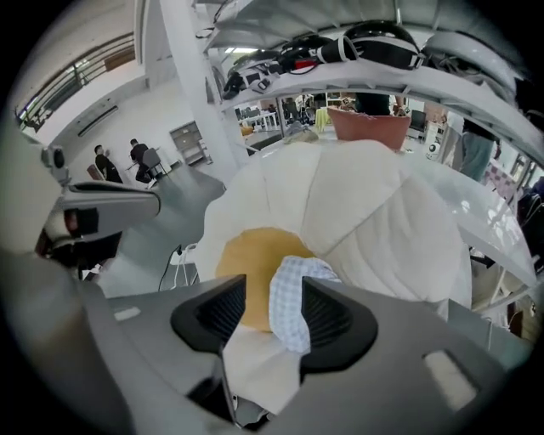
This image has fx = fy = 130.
please estimate depth for point (286, 190)
Give it in centimeters. Just the number. 45.6
How far is point (216, 263) from me, looking through this camera in centimeters? Just the number. 45.7
Tell me the distance from the viewpoint to point (255, 289). Give it in centimeters. Just the number. 35.8
